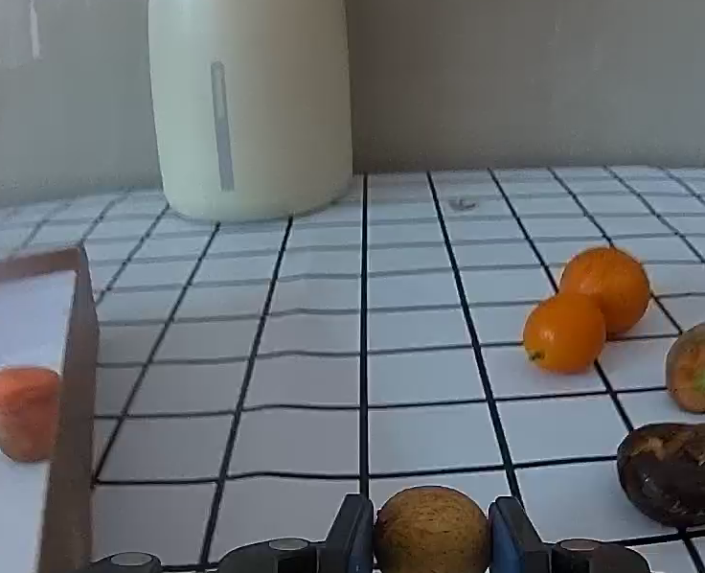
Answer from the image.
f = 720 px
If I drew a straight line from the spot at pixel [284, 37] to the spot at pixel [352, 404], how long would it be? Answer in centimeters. The distance from the spot at pixel [284, 37] to the spot at pixel [352, 404] is 25.3 cm.
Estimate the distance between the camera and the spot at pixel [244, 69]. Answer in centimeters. Along the camera's viewing axis, the spot at pixel [244, 69] is 41.9 cm out.
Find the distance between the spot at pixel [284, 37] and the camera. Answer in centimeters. The spot at pixel [284, 37] is at a depth of 42.1 cm.
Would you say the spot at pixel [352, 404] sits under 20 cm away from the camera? no
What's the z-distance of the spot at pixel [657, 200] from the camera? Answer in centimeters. The camera depth at the spot at pixel [657, 200] is 46.5 cm.
